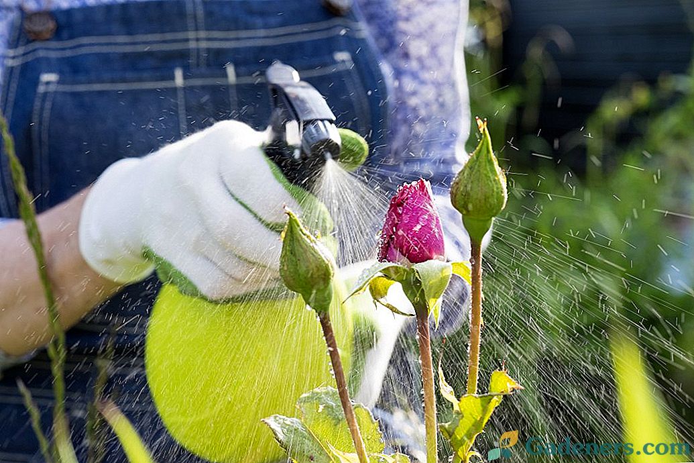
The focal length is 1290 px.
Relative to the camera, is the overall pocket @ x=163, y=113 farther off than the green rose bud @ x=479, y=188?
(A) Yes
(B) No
(A) Yes
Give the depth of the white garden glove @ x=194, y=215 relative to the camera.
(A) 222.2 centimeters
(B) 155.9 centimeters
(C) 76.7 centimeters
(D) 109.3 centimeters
(C) 76.7 centimeters
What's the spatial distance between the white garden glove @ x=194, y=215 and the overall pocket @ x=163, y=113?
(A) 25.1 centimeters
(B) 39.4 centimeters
(A) 25.1 centimeters
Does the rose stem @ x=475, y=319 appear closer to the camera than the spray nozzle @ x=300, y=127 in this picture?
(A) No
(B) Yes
(B) Yes
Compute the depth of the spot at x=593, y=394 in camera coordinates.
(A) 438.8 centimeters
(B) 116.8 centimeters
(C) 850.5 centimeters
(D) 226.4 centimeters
(B) 116.8 centimeters
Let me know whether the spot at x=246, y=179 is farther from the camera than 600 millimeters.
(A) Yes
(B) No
(A) Yes
